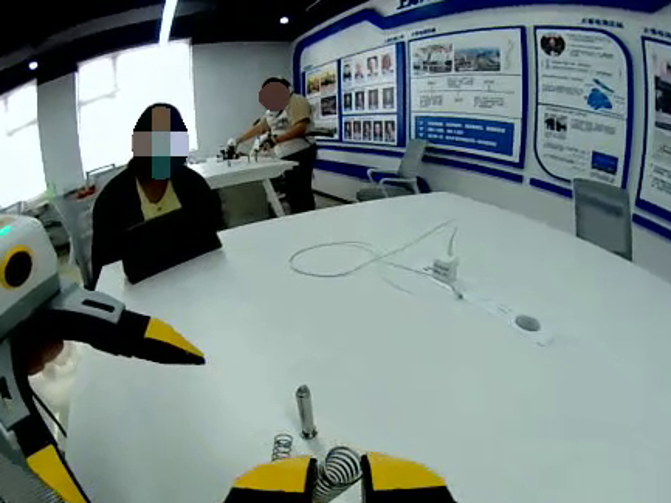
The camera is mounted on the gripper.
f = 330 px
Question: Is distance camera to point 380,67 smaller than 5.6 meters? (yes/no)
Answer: Yes.

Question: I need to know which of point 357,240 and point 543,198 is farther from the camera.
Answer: Point 543,198.

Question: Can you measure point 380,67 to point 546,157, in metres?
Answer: 2.0 meters.

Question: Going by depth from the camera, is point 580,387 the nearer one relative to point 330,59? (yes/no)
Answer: Yes.

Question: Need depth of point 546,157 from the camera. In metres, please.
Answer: 1.8 meters.

